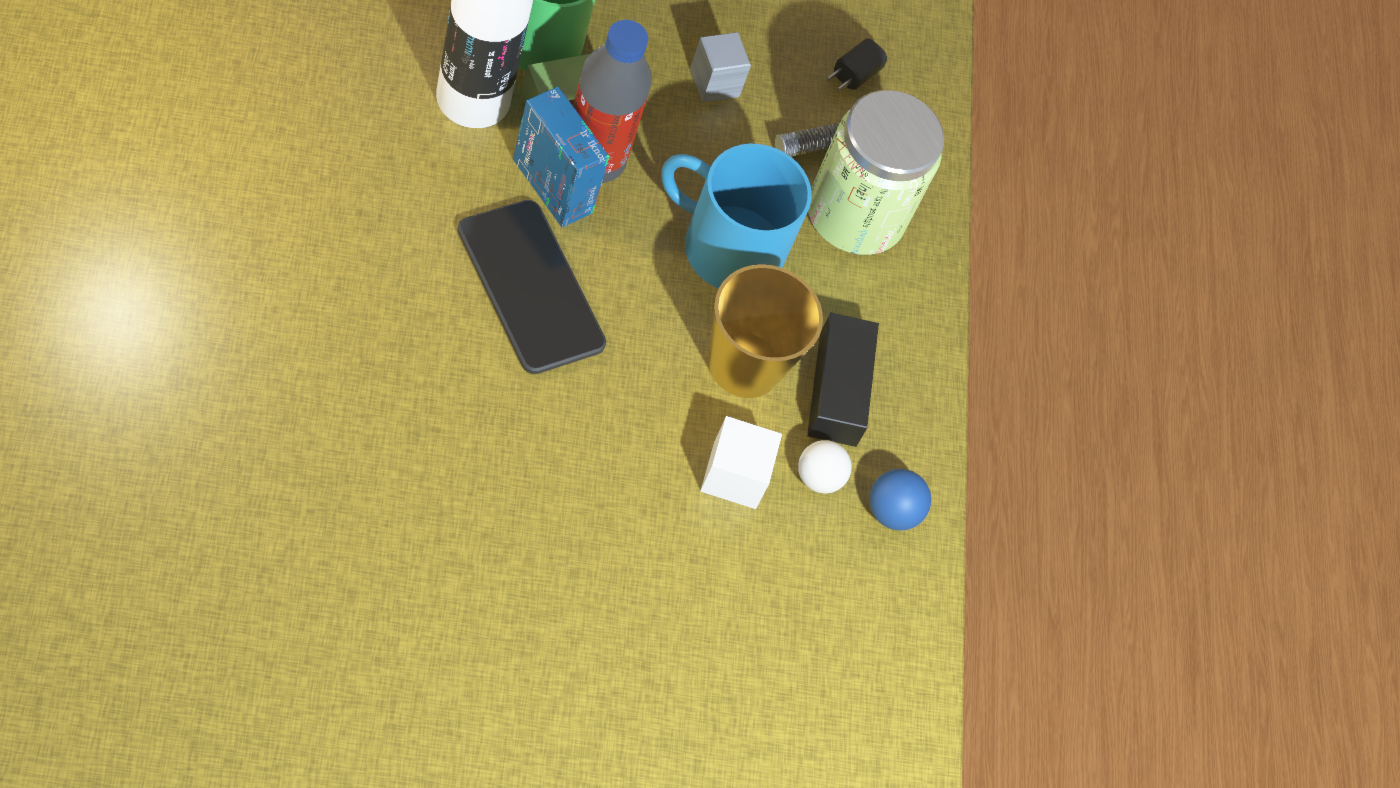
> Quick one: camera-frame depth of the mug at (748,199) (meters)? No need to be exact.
1.8 m
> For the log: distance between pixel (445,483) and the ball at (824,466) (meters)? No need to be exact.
0.3 m
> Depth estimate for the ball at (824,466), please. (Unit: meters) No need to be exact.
1.7 m
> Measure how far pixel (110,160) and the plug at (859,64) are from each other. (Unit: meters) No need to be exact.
0.6 m
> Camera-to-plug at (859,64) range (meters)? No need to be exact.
1.9 m
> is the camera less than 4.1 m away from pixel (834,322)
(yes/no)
yes
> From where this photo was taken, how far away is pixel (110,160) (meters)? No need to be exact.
1.7 m
